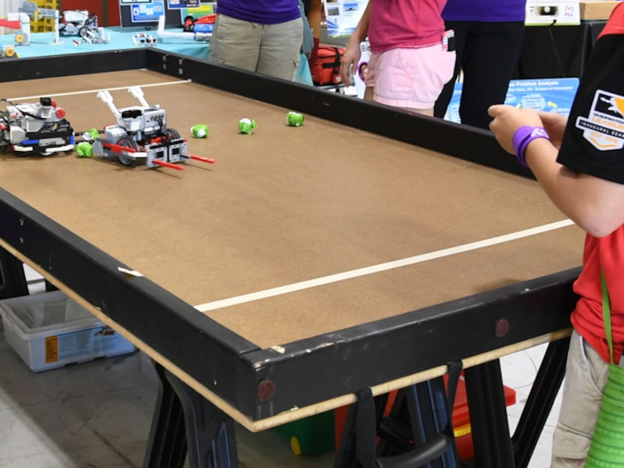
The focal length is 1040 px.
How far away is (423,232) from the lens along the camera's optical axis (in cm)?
201

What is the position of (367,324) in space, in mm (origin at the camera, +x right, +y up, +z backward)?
(75, -125, -1501)

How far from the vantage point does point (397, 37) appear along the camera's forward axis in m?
3.44

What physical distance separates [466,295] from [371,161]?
2.81ft

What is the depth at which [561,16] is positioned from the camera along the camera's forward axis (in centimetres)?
622

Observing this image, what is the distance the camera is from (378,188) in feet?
7.49

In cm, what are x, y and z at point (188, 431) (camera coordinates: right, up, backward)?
(-19, -31, -165)

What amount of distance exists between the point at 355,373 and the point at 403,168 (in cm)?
103

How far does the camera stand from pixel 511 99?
224 inches

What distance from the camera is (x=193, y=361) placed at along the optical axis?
4.85 feet

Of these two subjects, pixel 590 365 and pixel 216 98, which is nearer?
pixel 590 365

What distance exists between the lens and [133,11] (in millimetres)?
5642

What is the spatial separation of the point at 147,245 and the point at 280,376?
595 millimetres

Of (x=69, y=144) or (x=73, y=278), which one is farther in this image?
(x=69, y=144)

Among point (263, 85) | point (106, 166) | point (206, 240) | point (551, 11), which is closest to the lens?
point (206, 240)

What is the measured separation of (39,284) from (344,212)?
2041mm

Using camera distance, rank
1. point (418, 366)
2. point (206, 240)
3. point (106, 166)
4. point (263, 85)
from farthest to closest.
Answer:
point (263, 85)
point (106, 166)
point (206, 240)
point (418, 366)

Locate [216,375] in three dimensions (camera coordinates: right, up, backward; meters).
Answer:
(-0.13, -0.19, -1.43)

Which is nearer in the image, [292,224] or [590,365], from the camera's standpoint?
[590,365]

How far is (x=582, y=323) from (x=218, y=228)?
0.70 meters

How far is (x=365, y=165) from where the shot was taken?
97.0 inches

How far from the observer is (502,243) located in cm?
195

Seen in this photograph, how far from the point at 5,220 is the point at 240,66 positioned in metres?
2.32
